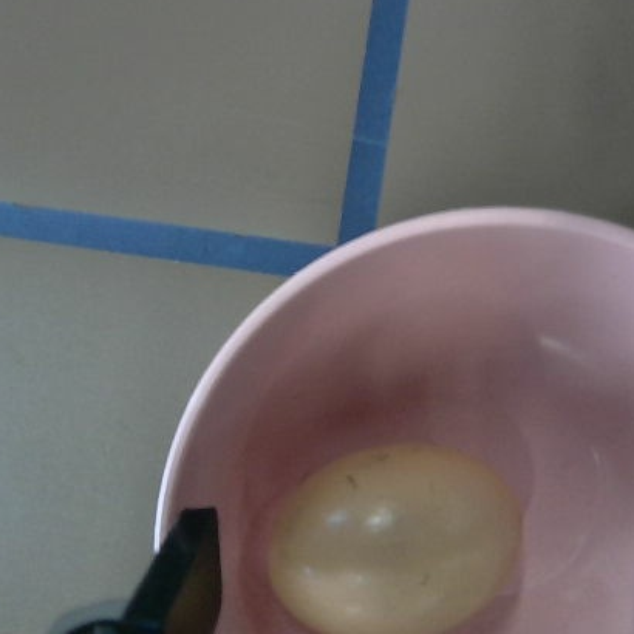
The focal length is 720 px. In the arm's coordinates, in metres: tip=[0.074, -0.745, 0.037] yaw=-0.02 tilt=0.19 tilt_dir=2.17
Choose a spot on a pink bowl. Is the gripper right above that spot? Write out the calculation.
Pink bowl: at (559, 347)
Where the gripper would land: (430, 521)
Offset right in the picture ~ 0.031 m
Offset up in the picture ~ 0.039 m
Picture right, in the arm's axes = (cos(yaw), sin(yaw)) = (cos(-0.02), sin(-0.02)) = (1.000, -0.020)
Picture up, in the arm's axes = (-sin(yaw), cos(yaw)) = (0.020, 1.000)
Move = offset right * picture right + offset up * picture up = 0.031 * (1.000, -0.020) + 0.039 * (0.020, 1.000) = (0.032, 0.038) m
Target = tip + move = (0.074, -0.745) + (0.032, 0.038) = (0.106, -0.707) m
Distance to move = sqrt(0.032**2 + 0.038**2) = 0.050 m
Lined up (within 0.02 m)? 0.050 >= 0.02, so no
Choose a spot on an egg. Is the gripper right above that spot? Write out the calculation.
Egg: at (396, 540)
Where the gripper would land: (430, 521)
Offset right in the picture ~ -0.008 m
Offset up in the picture ~ -0.003 m
Picture right, in the arm's axes = (cos(yaw), sin(yaw)) = (cos(-0.02), sin(-0.02)) = (1.000, -0.020)
Picture up, in the arm's axes = (-sin(yaw), cos(yaw)) = (0.020, 1.000)
Move = offset right * picture right + offset up * picture up = -0.008 * (1.000, -0.020) + (-0.003) * (0.020, 1.000) = (-0.008, -0.003) m
Target = tip + move = (0.074, -0.745) + (-0.008, -0.003) = (0.066, -0.748) m
Distance to move = sqrt((-0.008)**2 + (-0.003)**2) = 0.009 m
Lined up (within 0.02 m)? 0.009 < 0.02, so yes
